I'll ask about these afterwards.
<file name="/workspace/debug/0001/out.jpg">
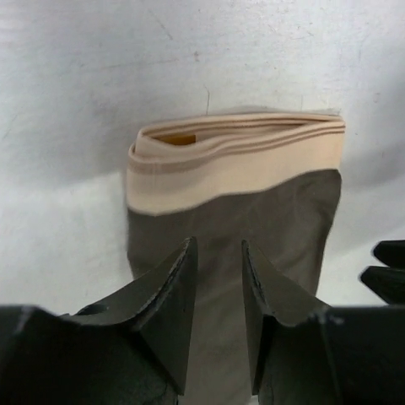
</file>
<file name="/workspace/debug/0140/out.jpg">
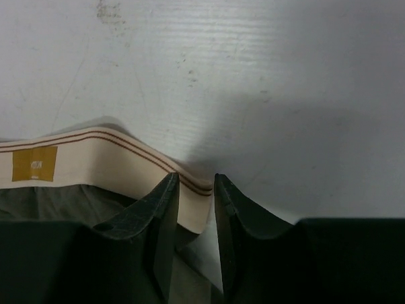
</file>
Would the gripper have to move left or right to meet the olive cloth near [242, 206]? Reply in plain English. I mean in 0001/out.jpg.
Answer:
To bring the tool in line with the olive cloth near [242, 206], nudge it right.
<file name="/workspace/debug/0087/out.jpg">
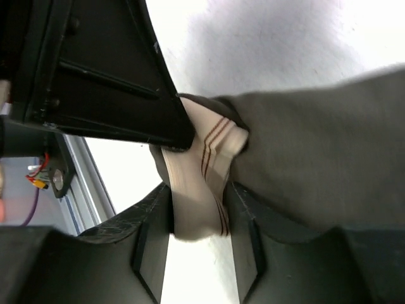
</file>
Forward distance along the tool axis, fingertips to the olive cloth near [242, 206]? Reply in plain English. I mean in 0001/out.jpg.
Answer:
Depth-wise, along the approach, the olive cloth near [242, 206] lies in front of the fingers by 0.062 meters.
